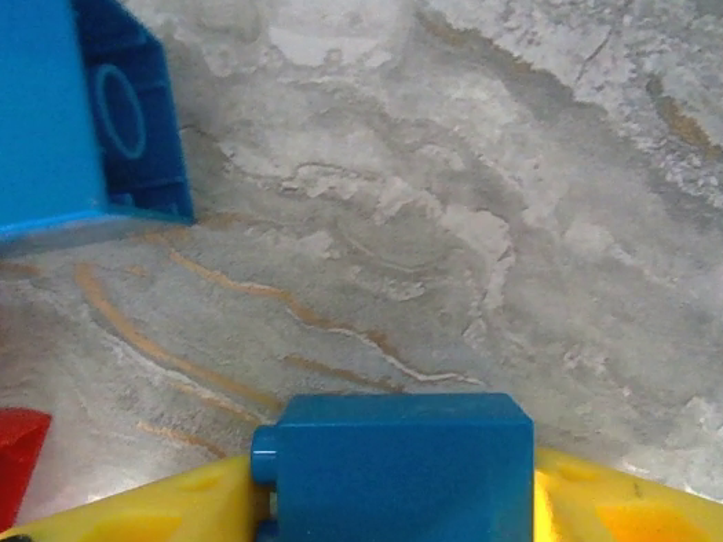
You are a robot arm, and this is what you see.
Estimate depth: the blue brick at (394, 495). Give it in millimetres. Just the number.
76
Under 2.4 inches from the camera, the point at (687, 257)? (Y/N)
N
